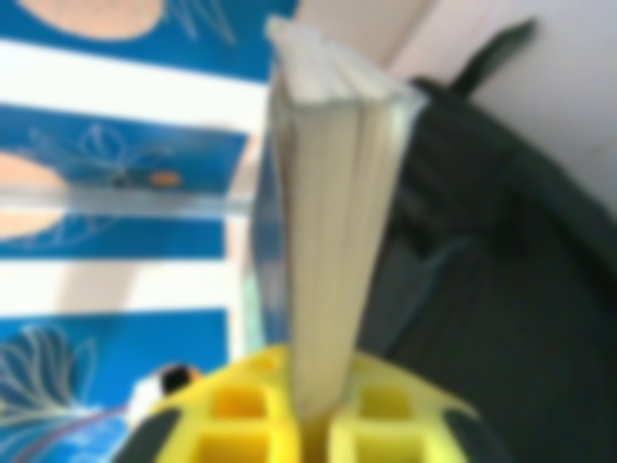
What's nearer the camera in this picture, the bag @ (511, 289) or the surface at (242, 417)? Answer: surface at (242, 417)
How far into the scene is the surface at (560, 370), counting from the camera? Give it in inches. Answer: 7.9
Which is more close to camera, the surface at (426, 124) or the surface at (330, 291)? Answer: surface at (330, 291)
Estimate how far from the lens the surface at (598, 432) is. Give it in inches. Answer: 7.2
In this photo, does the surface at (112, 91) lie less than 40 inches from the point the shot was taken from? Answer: Yes
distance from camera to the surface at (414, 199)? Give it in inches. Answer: 12.1
